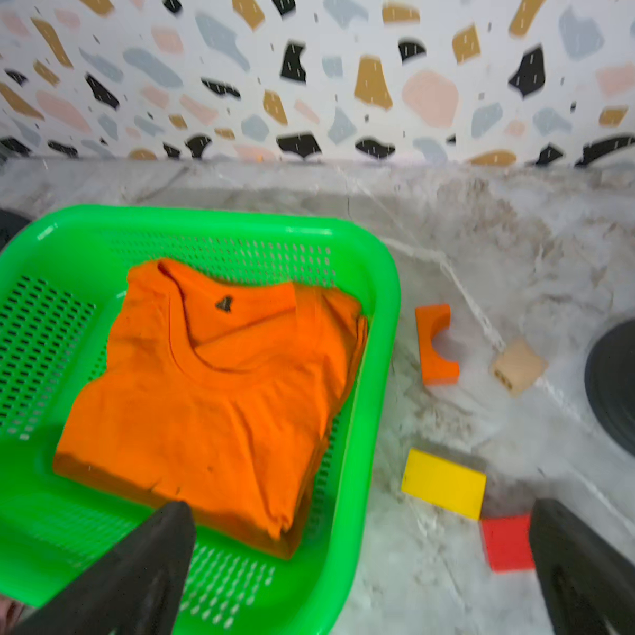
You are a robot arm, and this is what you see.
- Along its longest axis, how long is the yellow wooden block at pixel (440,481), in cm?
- About 5.8 cm.
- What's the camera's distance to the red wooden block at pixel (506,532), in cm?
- Maybe 23.5 cm.
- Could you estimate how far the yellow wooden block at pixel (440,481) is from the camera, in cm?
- Roughly 26.7 cm.
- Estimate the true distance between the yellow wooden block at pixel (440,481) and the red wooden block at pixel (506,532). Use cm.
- Approximately 5.2 cm.
